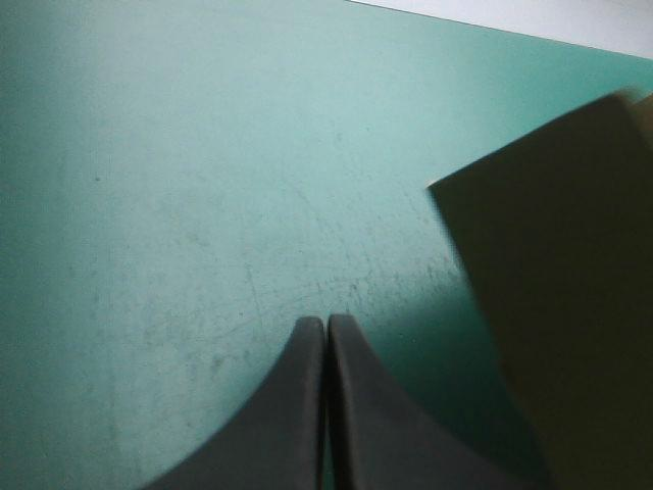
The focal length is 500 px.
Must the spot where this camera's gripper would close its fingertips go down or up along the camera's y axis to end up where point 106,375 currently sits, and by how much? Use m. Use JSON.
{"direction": "down", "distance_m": 0.054}

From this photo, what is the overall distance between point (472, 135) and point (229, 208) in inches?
11.08

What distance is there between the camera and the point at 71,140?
34.8 centimetres

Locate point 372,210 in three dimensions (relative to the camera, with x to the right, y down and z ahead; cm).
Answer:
(4.2, -0.7, 41.7)

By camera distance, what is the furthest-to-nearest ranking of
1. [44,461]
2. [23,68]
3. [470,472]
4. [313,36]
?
[313,36] > [23,68] > [44,461] > [470,472]

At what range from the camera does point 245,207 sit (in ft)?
1.222

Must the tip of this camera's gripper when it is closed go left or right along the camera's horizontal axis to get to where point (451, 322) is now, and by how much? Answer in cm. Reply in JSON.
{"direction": "right", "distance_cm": 9.7}

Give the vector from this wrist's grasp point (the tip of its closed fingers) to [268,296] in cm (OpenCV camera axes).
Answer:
(-3.8, 2.1, 22.2)

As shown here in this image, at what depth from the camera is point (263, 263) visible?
0.354 metres

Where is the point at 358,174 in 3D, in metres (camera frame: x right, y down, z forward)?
(0.031, -0.039, 0.433)

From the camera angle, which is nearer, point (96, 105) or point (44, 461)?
point (44, 461)

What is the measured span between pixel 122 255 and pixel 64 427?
0.102 meters

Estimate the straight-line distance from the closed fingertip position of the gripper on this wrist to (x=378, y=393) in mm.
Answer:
38

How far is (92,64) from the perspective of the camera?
0.388 m

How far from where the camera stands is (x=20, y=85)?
356 mm

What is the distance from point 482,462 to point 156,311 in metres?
0.273

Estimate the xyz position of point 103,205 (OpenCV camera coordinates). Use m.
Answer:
(-0.143, -0.009, 0.332)

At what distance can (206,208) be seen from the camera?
36.0 centimetres

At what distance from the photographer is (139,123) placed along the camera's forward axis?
37.6 cm

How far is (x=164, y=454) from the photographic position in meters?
0.270

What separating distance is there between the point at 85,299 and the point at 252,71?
9.71 inches

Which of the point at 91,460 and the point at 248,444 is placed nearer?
the point at 248,444

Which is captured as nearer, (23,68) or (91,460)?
(91,460)

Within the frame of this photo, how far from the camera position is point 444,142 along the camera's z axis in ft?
1.631

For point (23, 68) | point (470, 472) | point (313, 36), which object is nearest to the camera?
point (470, 472)

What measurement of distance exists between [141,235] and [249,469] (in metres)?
0.290
